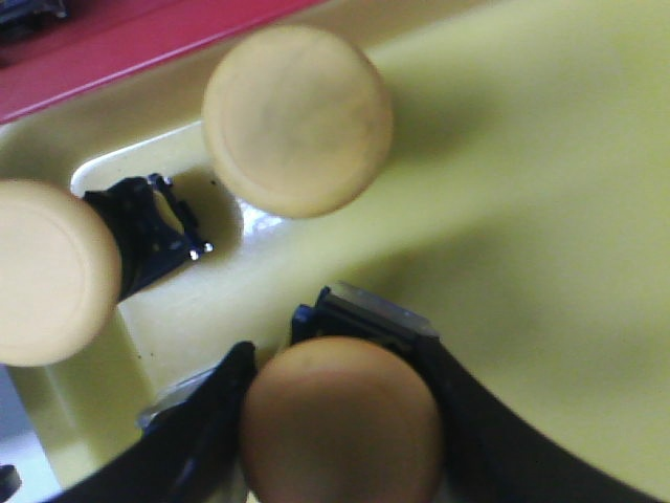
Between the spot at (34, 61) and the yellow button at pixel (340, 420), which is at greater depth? the spot at (34, 61)
